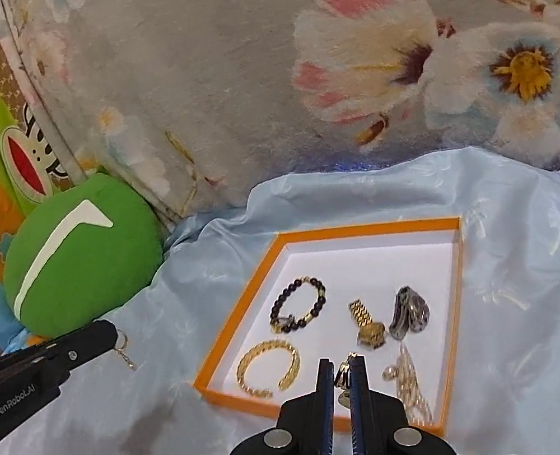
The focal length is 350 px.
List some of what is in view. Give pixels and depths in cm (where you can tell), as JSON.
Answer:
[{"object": "pale gold chain", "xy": [411, 385]}, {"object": "shallow orange-rimmed tray", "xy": [456, 301], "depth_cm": 24.1}, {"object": "open gold chain cuff", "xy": [268, 365]}, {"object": "gold watch", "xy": [369, 326], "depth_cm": 27.3}, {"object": "round green cushion", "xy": [83, 256], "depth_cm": 53.6}, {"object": "dark beaded bracelet", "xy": [299, 303]}]

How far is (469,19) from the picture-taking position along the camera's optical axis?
26.4 centimetres

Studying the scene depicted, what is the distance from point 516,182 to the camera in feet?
0.949

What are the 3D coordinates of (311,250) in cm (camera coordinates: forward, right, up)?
(39.7, 3.6, -2.7)

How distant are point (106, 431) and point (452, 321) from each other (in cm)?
36.1

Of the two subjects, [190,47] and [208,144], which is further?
[208,144]

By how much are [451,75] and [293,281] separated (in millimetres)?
283

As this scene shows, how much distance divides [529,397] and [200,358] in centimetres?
30.4

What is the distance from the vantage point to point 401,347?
24.1cm

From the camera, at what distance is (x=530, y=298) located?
0.737 feet

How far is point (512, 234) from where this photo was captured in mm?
269

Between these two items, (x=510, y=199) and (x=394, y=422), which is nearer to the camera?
(x=394, y=422)

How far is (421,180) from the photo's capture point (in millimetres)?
358

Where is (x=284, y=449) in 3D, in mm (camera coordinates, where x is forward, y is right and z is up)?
(69, -1, -51)

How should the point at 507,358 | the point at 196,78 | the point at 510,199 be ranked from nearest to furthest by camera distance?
the point at 507,358 → the point at 510,199 → the point at 196,78

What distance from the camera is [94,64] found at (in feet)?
1.479

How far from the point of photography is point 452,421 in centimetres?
17.9

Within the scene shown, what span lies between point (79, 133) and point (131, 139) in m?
0.175
